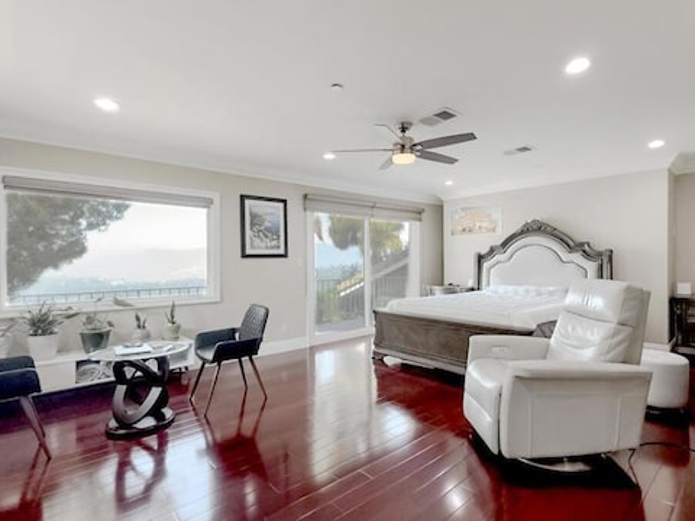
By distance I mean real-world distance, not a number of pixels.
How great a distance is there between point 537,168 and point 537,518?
4610 mm

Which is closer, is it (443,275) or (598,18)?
(598,18)

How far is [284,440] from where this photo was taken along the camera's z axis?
9.04 ft

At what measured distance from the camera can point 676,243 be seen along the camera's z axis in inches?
187

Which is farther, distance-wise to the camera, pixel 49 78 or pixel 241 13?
pixel 49 78

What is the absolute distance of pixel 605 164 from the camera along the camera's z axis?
491cm

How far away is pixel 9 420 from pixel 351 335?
13.3 ft

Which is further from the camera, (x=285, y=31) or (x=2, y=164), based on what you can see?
(x=2, y=164)

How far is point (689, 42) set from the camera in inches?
82.4

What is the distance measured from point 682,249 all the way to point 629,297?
360 centimetres

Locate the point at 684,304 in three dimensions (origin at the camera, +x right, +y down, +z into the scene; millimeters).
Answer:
(4065, 533, 4393)

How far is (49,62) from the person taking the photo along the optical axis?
103 inches

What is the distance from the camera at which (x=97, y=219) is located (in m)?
4.38

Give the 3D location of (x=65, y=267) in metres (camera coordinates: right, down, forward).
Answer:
(-2.84, 0.07, 4.20)

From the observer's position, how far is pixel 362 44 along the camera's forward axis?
226 centimetres

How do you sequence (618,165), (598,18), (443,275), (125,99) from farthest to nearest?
(443,275) → (618,165) → (125,99) → (598,18)

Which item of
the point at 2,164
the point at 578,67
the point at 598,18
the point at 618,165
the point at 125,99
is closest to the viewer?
the point at 598,18

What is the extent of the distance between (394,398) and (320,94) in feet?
8.60

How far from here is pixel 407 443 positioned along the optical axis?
2.62m

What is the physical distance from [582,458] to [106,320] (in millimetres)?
4388

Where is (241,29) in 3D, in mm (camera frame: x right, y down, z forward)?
(-567, -1254, 2171)

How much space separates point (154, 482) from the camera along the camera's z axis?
2.29 m

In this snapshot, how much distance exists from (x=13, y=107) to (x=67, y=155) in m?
0.73
